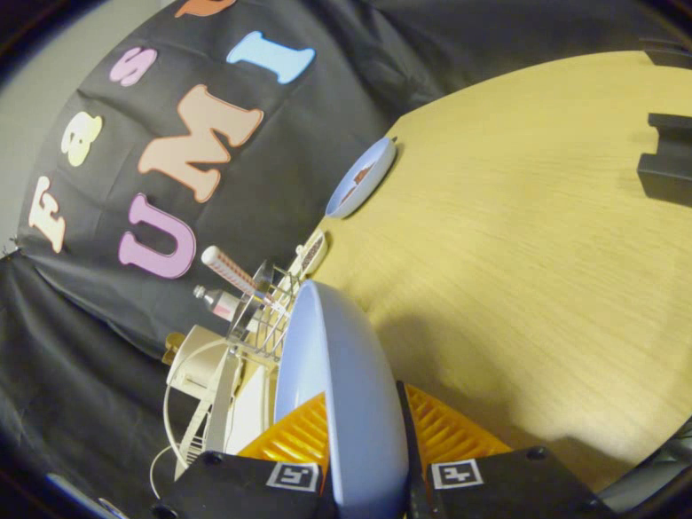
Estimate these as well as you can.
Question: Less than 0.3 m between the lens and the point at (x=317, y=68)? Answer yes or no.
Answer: no

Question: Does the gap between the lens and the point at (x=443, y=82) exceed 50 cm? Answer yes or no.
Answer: yes

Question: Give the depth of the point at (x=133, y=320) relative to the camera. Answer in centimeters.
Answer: 93.4

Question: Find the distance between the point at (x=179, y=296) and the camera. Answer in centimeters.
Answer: 96.7

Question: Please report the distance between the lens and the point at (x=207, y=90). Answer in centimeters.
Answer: 69.2

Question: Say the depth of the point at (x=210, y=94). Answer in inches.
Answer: 27.6

